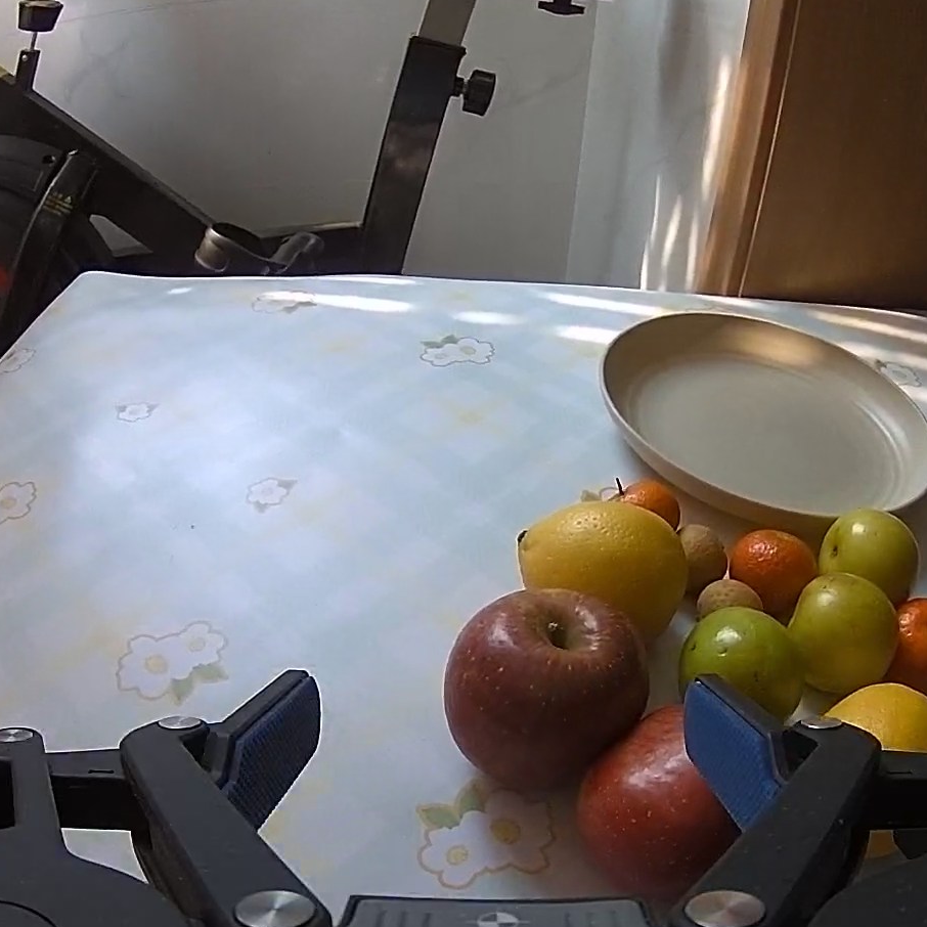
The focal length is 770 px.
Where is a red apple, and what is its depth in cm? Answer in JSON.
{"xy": [544, 672], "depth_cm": 21.3}
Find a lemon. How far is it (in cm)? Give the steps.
Location: (618, 553)
Edge pixels: (533, 524), (683, 592)
Size in pixels = √((683 - 533)² + (592 - 524)²) = 165 px
Physical size ≈ 6.0 cm
Depth = focal length × physical size / size in pixels = 770 × 6.0 / 165 = 28.0 cm
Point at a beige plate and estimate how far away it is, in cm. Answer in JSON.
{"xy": [760, 418], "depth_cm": 41.7}
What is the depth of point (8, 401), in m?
0.39
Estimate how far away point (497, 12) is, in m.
0.92
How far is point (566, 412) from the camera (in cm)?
41.4
